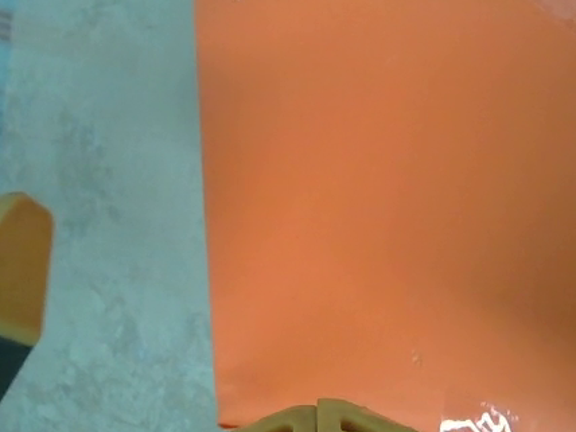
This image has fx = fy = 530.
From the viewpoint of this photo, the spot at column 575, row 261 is 10.1 centimeters away.
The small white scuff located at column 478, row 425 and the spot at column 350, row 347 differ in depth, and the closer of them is the small white scuff located at column 478, row 425.
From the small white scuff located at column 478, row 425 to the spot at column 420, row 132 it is 7.0 centimeters.
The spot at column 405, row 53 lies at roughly 13.6 centimeters from the camera.
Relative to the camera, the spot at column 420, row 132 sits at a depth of 13.0 centimeters.
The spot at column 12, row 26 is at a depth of 57.7 centimeters.
